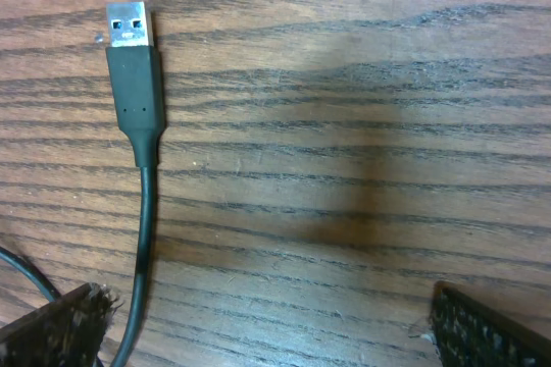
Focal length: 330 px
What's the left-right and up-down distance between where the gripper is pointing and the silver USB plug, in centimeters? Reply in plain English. 4.1 centimetres left and 7.2 centimetres up.
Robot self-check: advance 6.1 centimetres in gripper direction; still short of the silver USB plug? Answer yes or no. No
